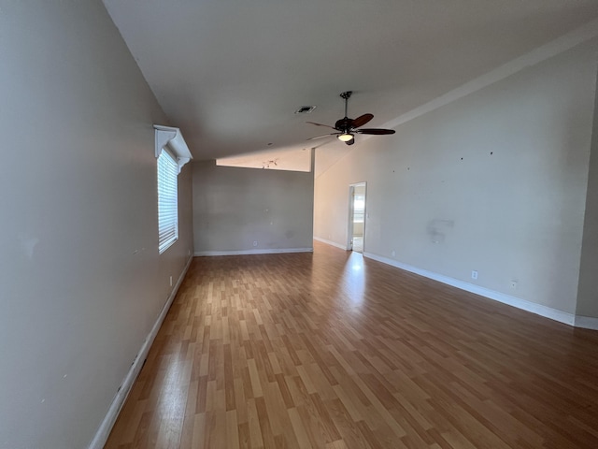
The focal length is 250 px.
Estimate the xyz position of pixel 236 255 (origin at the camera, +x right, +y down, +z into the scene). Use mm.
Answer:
(-1717, 865, 6883)

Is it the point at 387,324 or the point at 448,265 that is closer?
the point at 387,324

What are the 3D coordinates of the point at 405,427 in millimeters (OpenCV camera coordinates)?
(652, 1238, 1518)

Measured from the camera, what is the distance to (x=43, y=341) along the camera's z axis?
907 mm

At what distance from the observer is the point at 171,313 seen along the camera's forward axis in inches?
121

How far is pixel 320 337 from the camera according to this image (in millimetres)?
2562

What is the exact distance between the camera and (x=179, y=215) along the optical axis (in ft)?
14.3

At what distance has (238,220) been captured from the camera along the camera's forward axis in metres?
7.00

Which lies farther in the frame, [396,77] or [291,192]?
[291,192]

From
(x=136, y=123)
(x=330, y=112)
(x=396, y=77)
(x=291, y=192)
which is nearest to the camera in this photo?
(x=136, y=123)

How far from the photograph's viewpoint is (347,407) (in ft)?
5.47

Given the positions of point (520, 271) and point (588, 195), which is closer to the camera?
point (588, 195)

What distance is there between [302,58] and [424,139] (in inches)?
144

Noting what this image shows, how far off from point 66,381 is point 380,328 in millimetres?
2614

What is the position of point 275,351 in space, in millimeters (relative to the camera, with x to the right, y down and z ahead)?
(-220, 1170, 2303)

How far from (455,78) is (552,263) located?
9.02 ft

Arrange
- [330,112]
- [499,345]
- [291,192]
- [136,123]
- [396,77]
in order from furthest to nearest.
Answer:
[291,192] → [330,112] → [396,77] → [499,345] → [136,123]

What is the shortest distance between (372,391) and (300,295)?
2.06 metres

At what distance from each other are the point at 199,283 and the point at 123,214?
286cm

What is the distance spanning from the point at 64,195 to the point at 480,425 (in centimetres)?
256

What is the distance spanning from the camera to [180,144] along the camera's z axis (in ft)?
9.93

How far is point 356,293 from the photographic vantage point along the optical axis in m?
3.95

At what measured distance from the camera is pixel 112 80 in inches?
60.0
